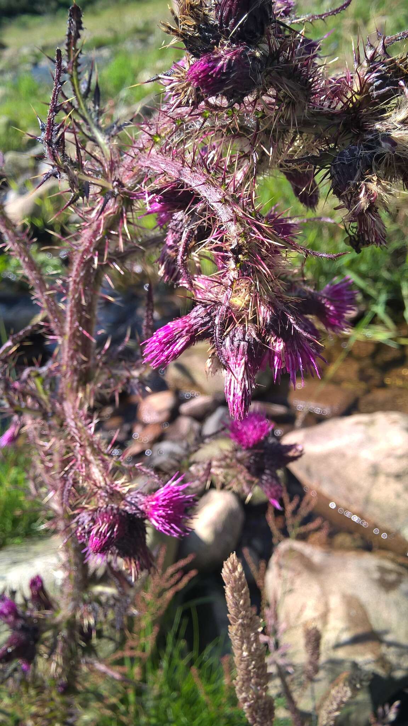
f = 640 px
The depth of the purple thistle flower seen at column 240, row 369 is 18cm.
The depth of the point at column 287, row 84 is 18cm.
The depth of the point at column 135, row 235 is 23cm.
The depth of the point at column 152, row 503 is 20cm.
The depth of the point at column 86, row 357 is 24cm.
